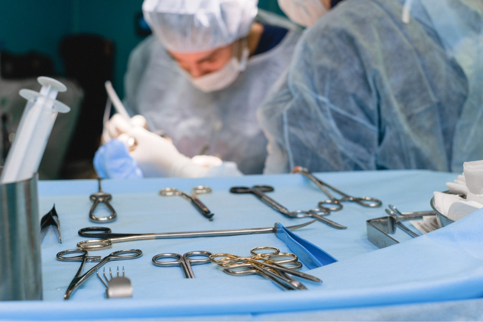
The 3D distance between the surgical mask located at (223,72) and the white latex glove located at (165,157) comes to 0.29 m.
